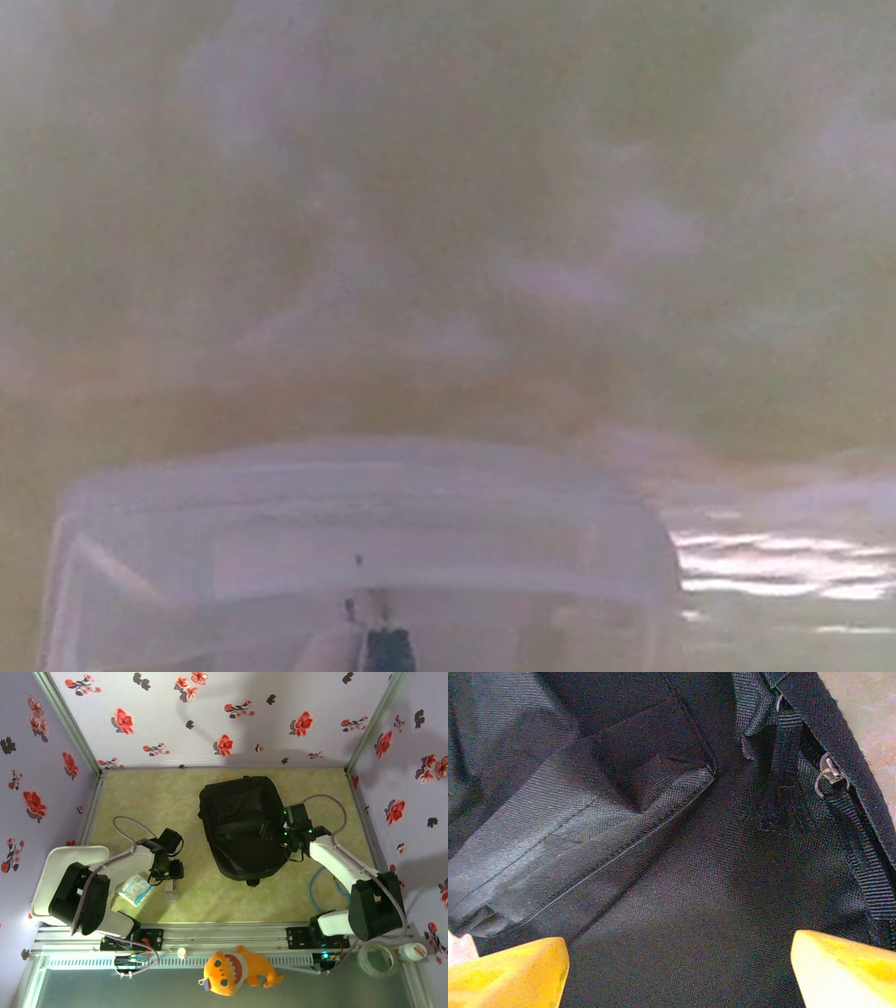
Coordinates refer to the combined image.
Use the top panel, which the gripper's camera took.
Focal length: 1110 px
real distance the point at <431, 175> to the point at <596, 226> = 0.5 inches.
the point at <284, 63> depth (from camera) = 3.2 inches.
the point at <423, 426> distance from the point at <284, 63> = 1.2 inches.
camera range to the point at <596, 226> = 3.5 inches.
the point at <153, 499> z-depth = 3.4 inches.
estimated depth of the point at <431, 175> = 3.4 inches.
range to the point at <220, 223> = 3.3 inches.
